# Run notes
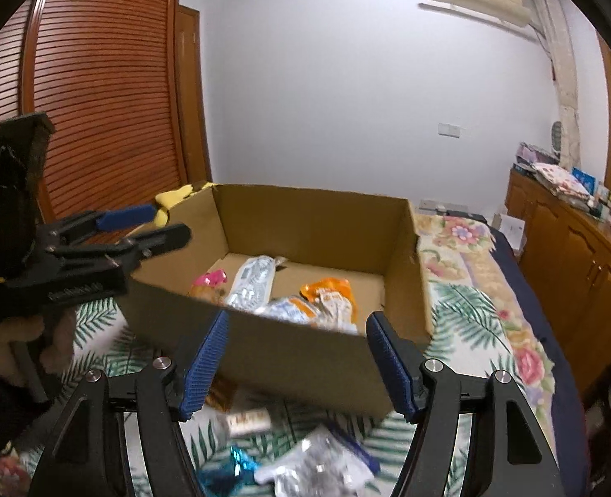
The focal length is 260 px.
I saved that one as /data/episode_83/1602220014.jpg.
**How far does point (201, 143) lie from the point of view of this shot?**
Depth: 194 cm.

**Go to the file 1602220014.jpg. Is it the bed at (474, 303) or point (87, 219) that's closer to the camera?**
Point (87, 219) is closest.

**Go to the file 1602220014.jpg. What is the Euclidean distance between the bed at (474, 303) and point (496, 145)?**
Looks like 188 cm.

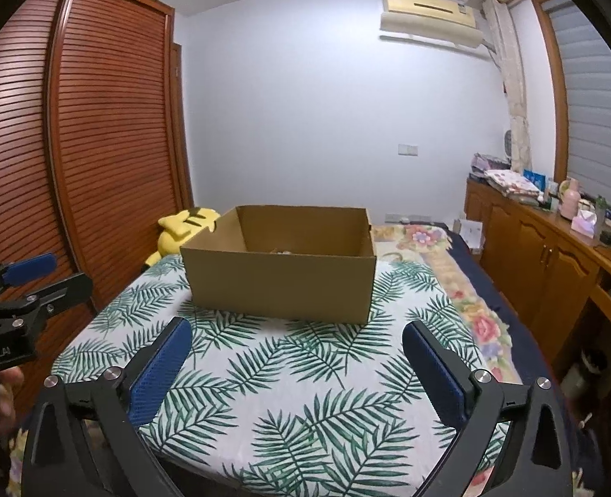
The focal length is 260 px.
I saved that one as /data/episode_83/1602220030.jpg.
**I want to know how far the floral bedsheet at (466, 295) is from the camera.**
83 cm or so.

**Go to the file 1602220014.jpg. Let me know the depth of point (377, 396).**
Around 16 cm.

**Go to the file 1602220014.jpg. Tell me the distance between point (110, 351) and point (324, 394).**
I'd say 27 cm.

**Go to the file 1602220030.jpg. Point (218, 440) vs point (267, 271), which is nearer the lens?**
Point (218, 440).

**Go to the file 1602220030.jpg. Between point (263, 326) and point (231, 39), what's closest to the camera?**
Point (263, 326) is closest.

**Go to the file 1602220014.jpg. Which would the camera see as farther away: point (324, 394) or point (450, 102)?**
Point (450, 102) is further away.

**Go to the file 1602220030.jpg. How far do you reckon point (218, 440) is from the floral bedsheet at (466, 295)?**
Roughly 95 cm.

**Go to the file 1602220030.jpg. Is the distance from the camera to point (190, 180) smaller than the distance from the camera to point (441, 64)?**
No

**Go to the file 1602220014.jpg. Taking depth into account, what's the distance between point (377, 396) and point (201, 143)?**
225 cm or so.

